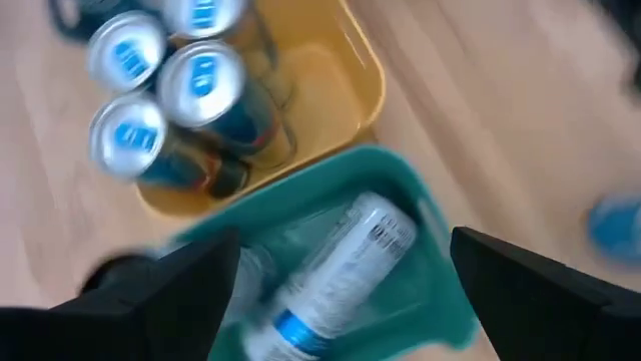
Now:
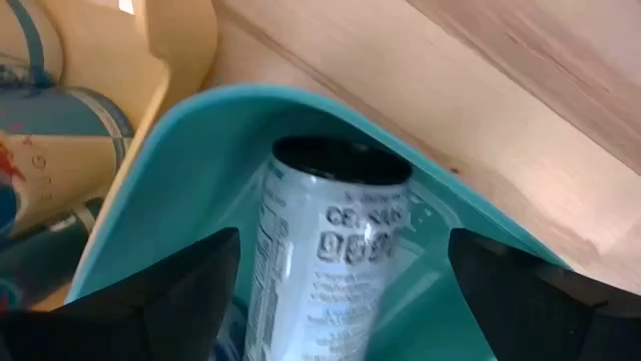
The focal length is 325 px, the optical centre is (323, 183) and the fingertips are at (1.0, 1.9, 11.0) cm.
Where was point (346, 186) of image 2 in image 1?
[396, 211]
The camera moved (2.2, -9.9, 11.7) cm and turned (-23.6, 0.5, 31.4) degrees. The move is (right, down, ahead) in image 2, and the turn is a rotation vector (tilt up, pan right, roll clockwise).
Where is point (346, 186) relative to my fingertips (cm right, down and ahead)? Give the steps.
Match in image 1: (396, 211)
Lens distortion: small
Without the rotation = (396, 211) rotated by (23.6, -0.5, -31.4) degrees = (365, 34)
Parallax in y = 34 - 186 = -152 px
Pixels from centre = 34 - 183 = -149 px
Depth = (focal length * move down - pixels from centre * move ahead) / parallax = (325 * (-9.9) - (-149) * 11.7) / (-152) = (-3217.5 - (-1743.3)) / (-152) = -1474.2 / (-152) = 9.7 cm
Right of the camera = (x - centre x) * depth / focal length = (346 - 323) * 9.7 / 325 = 0.7 cm
Down from the camera = (y - centre y) * depth / focal length = (186 - 183) * 9.7 / 325 = 0.1 cm
From the fingertips = (right, down, depth) - fingertips = (0.7, 0.1, 9.7) - (1.0, 1.9, 11.0) = (-0.3, -1.8, -1.3) cm
Between the fingers? no
